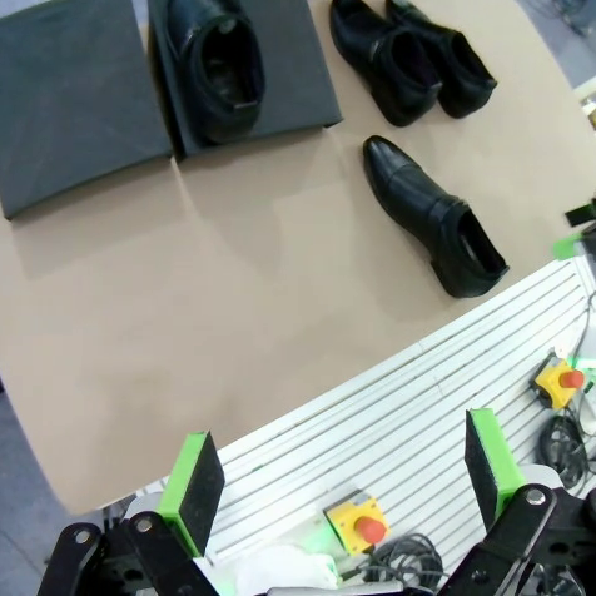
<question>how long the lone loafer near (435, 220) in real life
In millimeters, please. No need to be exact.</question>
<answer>269 mm.</answer>
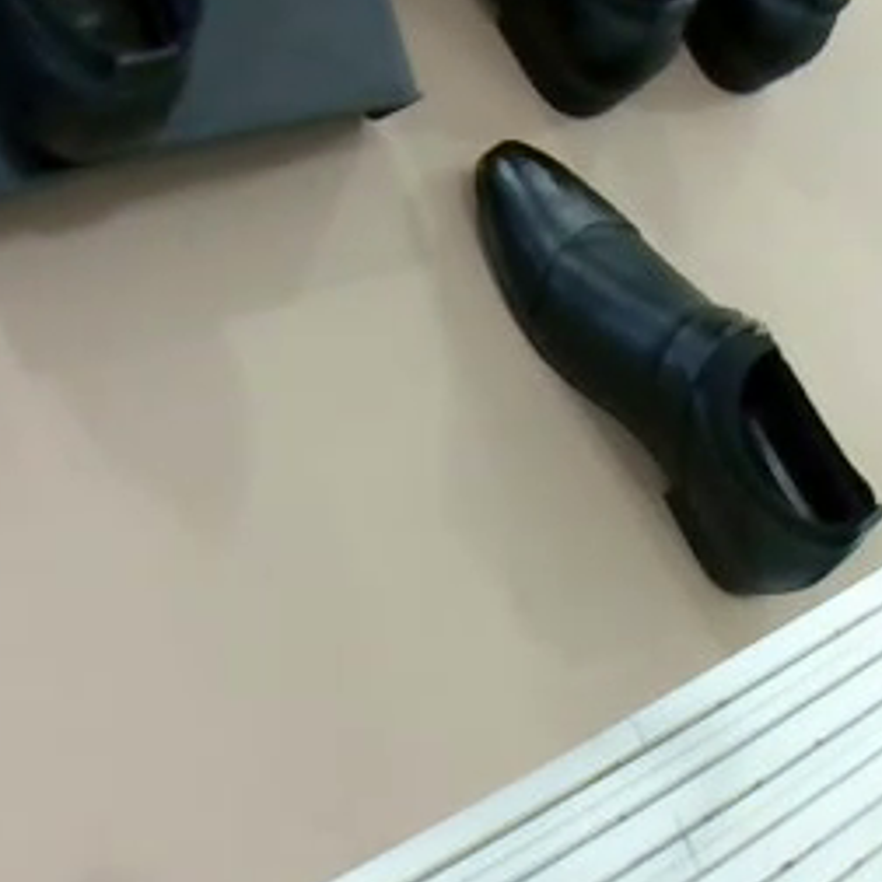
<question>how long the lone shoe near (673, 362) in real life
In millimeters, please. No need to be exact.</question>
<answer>270 mm.</answer>
